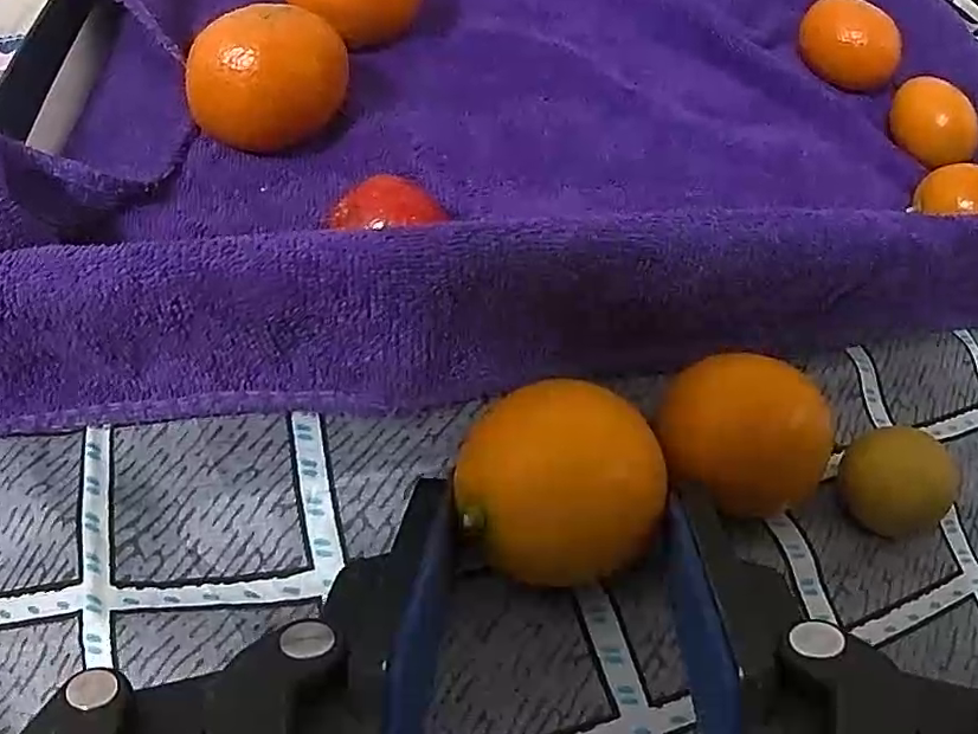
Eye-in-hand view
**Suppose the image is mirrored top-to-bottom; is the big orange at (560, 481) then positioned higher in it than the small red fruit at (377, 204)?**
Yes.

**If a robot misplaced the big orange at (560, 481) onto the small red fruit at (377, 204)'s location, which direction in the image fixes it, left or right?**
Right.

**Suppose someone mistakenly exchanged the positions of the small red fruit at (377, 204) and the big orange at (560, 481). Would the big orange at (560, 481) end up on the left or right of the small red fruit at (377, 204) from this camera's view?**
Left.

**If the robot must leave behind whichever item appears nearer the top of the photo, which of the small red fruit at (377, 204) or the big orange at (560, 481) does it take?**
The big orange.

